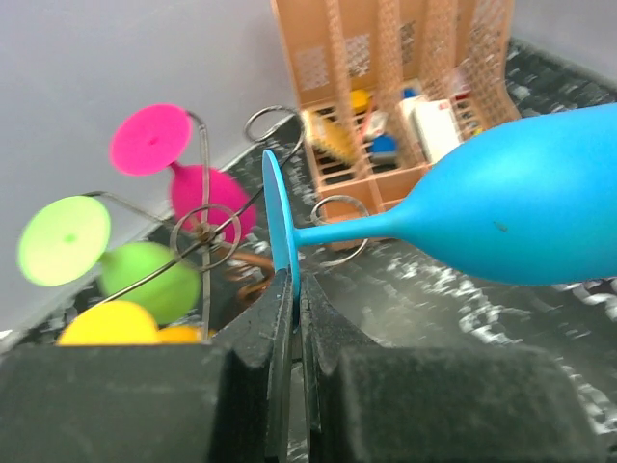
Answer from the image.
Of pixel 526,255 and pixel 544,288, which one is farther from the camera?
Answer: Pixel 544,288
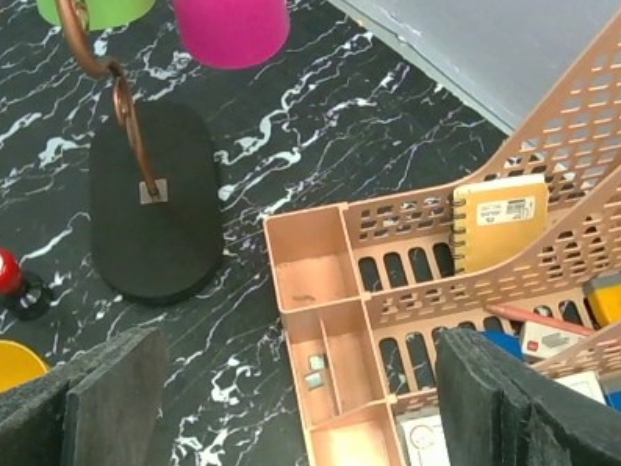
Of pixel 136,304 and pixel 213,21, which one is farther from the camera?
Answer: Pixel 136,304
